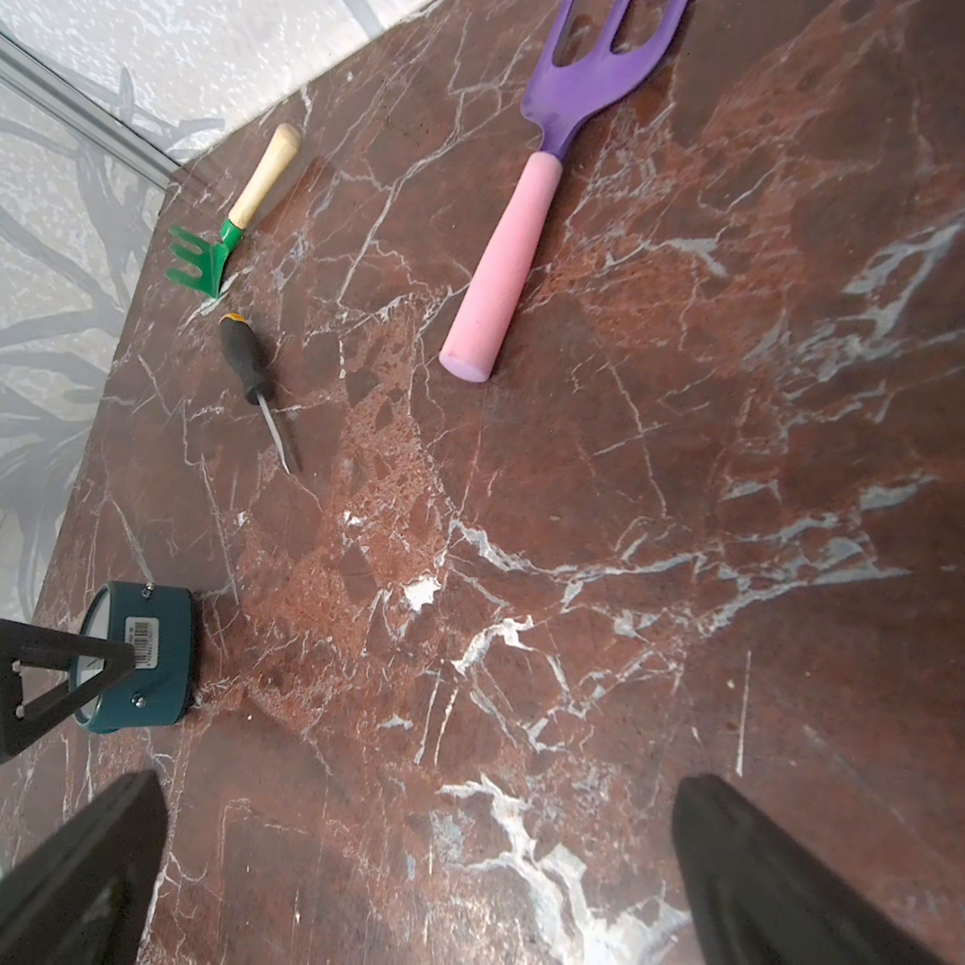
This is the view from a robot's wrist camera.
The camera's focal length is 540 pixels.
Operator: how far till the fingertips are even with the pink handle at (503, 266)
Measure in mm. Tell me briefly.
Robot: Around 203 millimetres forward.
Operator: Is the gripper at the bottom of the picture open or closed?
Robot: It is open.
Operator: What's the forward offset of the black-handled screwdriver at (245, 360) from the fingertips along the tool axis (mm)? Tell me briefly.
Robot: 326 millimetres along the approach axis.
Operator: Tell me whether the black-handled screwdriver at (245, 360) is left or right of the end effector. Tell me briefly.
Robot: I'm going with left.
Operator: To grab the pink handle at (503, 266), do I steer left or right? Tell me briefly.
Robot: My answer: right.
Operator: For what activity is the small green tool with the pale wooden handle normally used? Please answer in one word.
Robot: Gardening
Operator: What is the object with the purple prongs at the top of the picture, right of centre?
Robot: A garden hand fork
